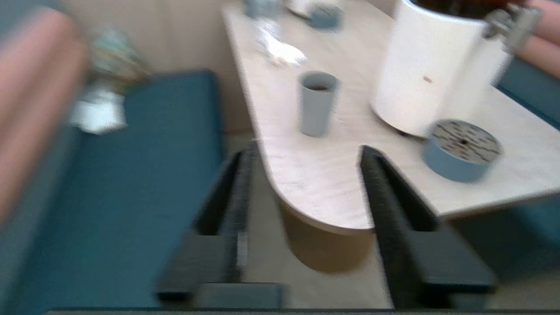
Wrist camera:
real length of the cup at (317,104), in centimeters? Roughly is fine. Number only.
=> 13
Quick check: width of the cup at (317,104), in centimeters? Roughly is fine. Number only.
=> 7
